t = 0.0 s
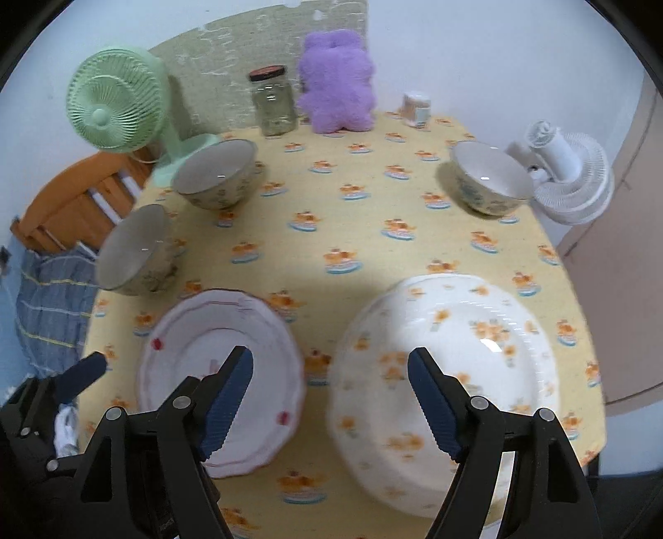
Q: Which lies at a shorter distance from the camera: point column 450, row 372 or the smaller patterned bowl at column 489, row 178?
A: point column 450, row 372
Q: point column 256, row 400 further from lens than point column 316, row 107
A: no
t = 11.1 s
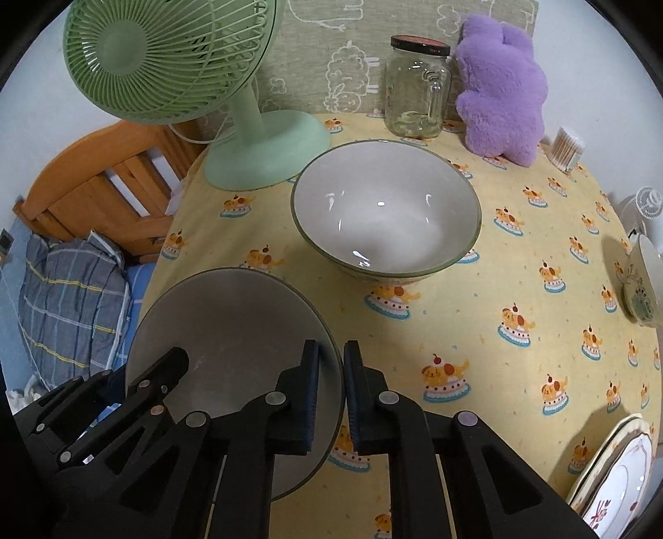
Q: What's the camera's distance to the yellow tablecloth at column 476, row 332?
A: 17.6 cm
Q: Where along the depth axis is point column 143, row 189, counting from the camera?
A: 43.6 cm
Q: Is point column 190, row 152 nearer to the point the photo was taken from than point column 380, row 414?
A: no
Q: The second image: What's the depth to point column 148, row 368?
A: 12.0 cm
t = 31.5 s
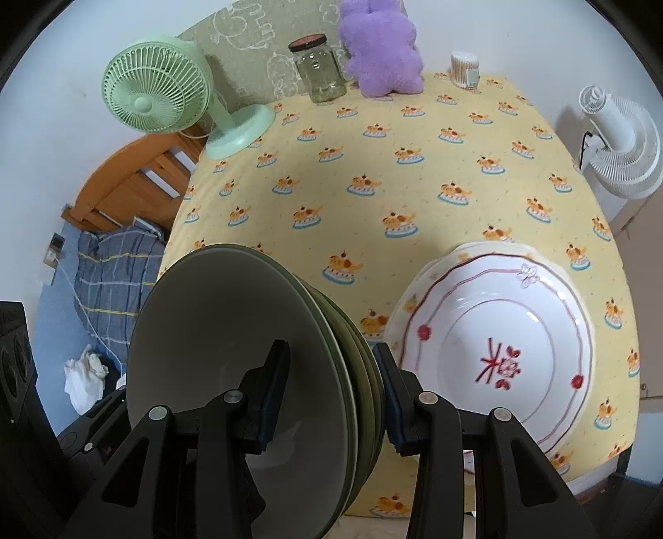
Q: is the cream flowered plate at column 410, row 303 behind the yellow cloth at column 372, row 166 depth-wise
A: no
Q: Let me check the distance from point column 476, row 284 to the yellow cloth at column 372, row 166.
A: 21.5 cm
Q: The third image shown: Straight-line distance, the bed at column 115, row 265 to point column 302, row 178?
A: 87.7 cm
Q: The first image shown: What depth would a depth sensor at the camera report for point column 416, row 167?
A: 36.0 cm
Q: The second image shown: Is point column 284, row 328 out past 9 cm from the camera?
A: yes
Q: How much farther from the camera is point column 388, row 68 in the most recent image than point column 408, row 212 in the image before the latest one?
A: 11.3 cm
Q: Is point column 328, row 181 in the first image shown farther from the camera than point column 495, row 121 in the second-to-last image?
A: yes
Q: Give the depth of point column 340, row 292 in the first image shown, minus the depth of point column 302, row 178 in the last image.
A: -8.2 cm
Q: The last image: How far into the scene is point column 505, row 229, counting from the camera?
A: 23.3 cm
